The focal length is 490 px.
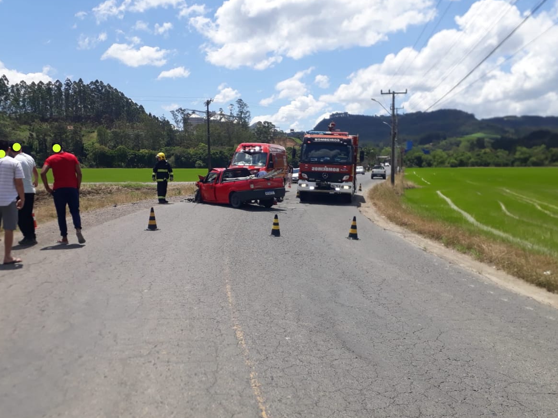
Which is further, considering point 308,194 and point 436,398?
point 308,194

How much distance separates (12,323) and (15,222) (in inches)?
131

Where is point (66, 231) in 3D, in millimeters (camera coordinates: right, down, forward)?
(-4310, 468, 10049)

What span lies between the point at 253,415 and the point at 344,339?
192 cm

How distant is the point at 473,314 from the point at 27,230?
8.42 m

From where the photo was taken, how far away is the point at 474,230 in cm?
1686

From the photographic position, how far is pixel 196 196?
21.0 m

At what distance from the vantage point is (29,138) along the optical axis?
61848mm

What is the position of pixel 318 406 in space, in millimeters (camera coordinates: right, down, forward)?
(303, 1513, 3732)

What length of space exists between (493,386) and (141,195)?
25.7m

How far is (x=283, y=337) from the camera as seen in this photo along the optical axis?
17.0 ft

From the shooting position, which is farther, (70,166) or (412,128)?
(412,128)

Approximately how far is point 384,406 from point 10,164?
711cm

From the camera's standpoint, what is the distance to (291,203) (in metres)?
24.0

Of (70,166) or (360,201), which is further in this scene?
(360,201)

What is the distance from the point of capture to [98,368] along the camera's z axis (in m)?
4.26

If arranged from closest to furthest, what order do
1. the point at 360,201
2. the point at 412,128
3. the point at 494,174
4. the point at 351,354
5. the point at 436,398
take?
the point at 436,398
the point at 351,354
the point at 412,128
the point at 360,201
the point at 494,174

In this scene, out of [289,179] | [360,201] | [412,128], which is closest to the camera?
[412,128]

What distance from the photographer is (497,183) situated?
5828 centimetres

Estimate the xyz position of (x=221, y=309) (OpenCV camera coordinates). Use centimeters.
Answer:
(-70, 123, 604)

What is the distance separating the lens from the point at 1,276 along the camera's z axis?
737 cm

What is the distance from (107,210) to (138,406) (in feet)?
48.3

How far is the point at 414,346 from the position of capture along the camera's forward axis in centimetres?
515
